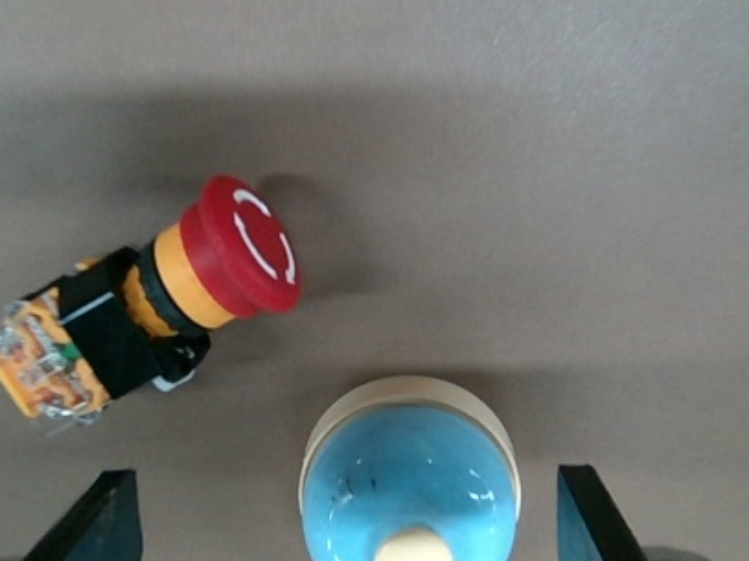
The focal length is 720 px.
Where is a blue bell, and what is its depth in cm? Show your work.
Location: (409, 503)
Edge pixels: (299, 499), (519, 499)
Span in the image = 519 - 299 = 220 px
Actual span ≈ 5.9 cm
Depth = focal length * actual span / span in the image = 720 * 5.9 / 220 = 19.3 cm
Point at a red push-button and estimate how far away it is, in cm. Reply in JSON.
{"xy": [151, 311], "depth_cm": 18.1}
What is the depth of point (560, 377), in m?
0.209
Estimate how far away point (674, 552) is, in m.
0.218
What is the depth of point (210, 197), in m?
0.178
